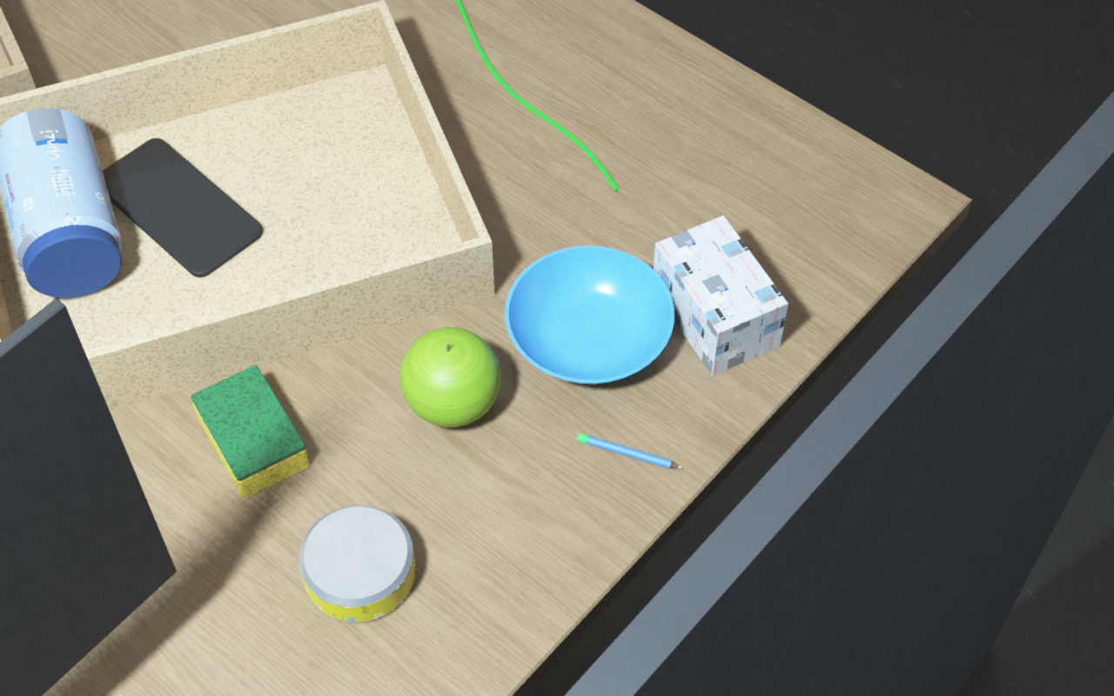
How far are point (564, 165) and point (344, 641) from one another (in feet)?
1.620

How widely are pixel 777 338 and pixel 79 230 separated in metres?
0.578

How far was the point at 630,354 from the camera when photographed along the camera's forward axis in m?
1.355

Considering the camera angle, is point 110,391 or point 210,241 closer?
point 110,391

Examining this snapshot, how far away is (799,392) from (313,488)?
40.6cm

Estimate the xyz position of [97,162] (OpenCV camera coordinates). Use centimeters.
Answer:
(-39.6, -16.0, 141.1)

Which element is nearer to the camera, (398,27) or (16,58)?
(16,58)

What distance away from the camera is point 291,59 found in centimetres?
150.1

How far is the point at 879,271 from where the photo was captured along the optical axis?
4.634ft

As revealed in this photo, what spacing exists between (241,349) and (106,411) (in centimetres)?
35.5

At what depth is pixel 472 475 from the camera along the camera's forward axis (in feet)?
4.254

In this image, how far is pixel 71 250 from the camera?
1.338m

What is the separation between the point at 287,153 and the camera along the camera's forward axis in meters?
1.484

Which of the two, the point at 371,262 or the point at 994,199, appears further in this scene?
the point at 994,199

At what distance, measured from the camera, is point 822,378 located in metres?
2.186

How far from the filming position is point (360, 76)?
153.9 centimetres

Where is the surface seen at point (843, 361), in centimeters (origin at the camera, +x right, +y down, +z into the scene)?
(38.6, 1.8, 220.2)

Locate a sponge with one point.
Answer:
(250, 431)
